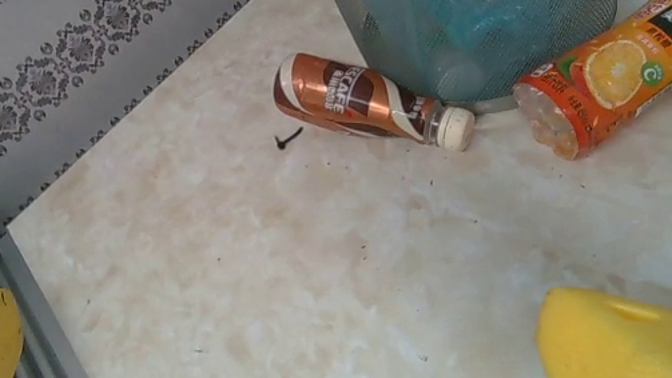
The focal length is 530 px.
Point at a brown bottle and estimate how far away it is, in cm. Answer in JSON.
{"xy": [336, 96], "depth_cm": 42.3}
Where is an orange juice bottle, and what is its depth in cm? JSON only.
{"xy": [600, 84], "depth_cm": 32.7}
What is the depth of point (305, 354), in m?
0.350
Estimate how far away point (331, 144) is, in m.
0.462
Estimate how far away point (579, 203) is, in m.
0.341
